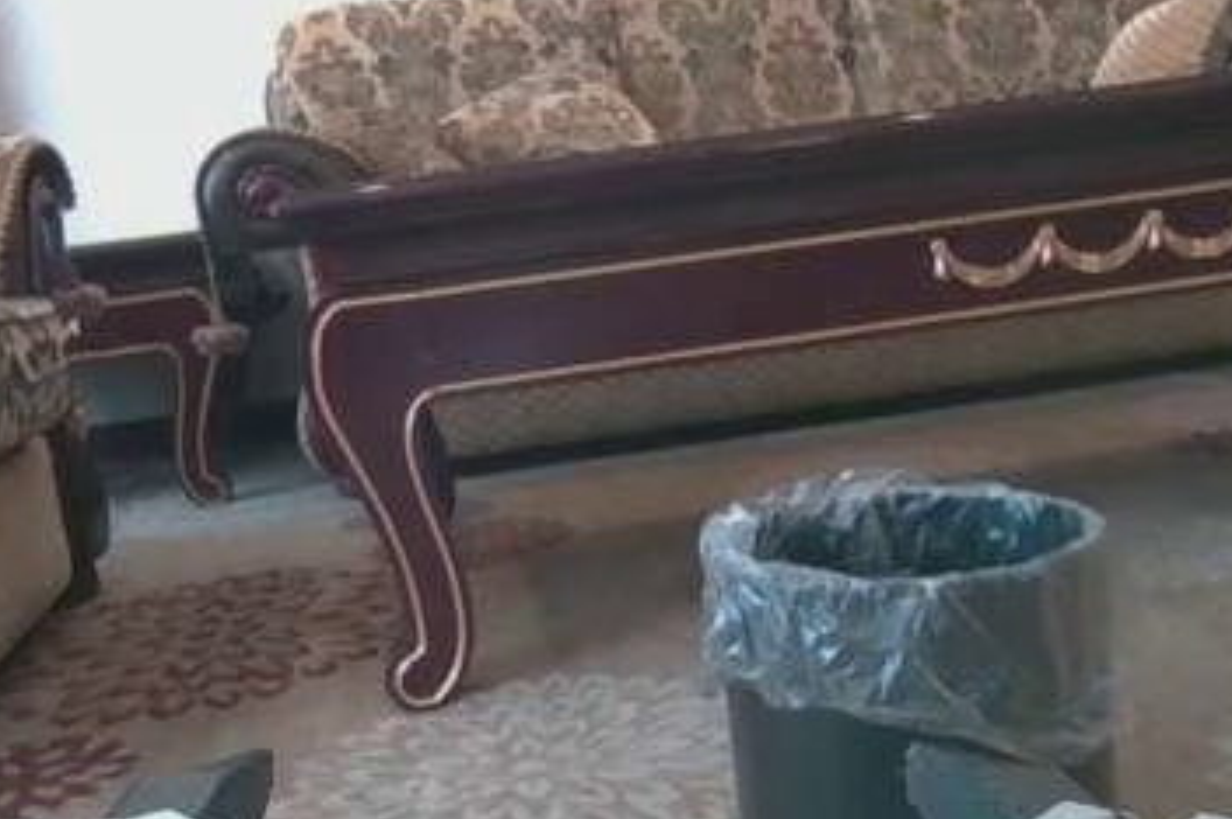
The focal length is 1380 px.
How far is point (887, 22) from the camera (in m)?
3.036
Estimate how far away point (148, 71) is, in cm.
320.7
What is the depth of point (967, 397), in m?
2.592
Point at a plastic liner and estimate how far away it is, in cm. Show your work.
Location: (880, 596)
Edges: (705, 590), (1109, 633)
Size in the image = sqrt((1109 - 705)**2 + (633 - 590)**2) = 406 px
True size ~ 21.2 cm
Depth = focal length * true size / size in the image = 1380 * 21.2 / 406 = 72.1 cm
